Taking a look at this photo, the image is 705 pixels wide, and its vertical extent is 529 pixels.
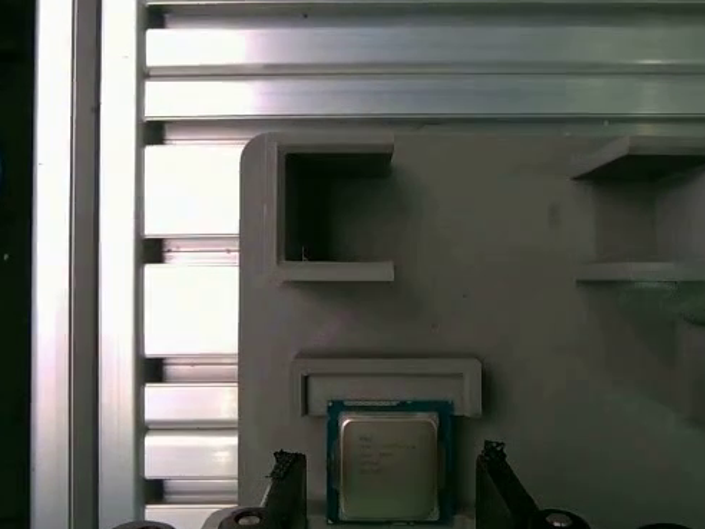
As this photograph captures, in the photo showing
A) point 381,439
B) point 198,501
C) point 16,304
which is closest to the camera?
point 381,439

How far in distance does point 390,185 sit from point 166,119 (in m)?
0.080

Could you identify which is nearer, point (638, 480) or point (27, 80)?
point (638, 480)

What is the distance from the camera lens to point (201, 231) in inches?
7.52

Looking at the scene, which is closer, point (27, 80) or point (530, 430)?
point (530, 430)

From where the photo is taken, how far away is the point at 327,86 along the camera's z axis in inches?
7.50

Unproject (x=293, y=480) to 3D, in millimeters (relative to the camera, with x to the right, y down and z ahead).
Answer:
(-13, 49, 130)

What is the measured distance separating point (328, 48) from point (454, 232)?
3.00 inches

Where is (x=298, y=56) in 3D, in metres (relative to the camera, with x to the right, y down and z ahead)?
(-0.018, -0.071, 0.191)

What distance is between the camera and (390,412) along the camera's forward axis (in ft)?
0.559

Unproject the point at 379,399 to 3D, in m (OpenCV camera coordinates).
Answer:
(0.008, 0.041, 0.173)

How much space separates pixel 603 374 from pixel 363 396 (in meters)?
0.078

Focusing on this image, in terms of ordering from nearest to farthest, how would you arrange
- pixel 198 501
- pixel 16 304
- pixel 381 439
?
pixel 381 439 < pixel 198 501 < pixel 16 304

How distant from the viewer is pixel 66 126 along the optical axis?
0.190m

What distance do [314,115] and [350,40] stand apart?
0.094 feet

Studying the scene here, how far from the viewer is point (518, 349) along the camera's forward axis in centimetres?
18.2

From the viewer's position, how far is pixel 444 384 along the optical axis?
0.173 metres

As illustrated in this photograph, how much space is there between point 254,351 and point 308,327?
1.9 cm

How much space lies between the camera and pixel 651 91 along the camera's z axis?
0.190 m

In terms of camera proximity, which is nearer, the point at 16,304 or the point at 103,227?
the point at 103,227

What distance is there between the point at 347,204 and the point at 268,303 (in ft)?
0.134

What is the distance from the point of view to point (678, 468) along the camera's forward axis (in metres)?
0.182

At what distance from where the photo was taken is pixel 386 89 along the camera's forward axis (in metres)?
0.190
